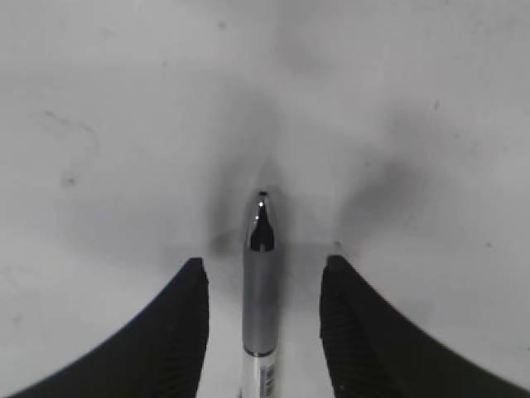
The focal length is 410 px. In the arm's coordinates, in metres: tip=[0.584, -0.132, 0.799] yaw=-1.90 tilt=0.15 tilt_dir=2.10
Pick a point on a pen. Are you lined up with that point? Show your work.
Pen: pixel (261, 283)
Going straight down, the gripper lands at: (262, 269)
Offset right in the image: about 0.000 m
Offset up in the image: about -0.003 m
Image right, in the arm's axes = (cos(yaw), sin(yaw)) = (cos(-1.90), sin(-1.90)) = (-0.323, -0.946)
Image up, in the arm's axes = (-sin(yaw), cos(yaw)) = (0.946, -0.323)
Move = offset right * image right + offset up * image up = 0.000 * (-0.323, -0.946) + (-0.003) * (0.946, -0.323) = (-0.003, 0.001) m
Target = tip + move = (0.584, -0.132) + (-0.003, 0.001) = (0.581, -0.131) m
Distance to move = sqrt((-0.003)^2 + 0.001^2) = 0.003 m
Lined up (within 0.02 m)? 0.003 < 0.02, so yes
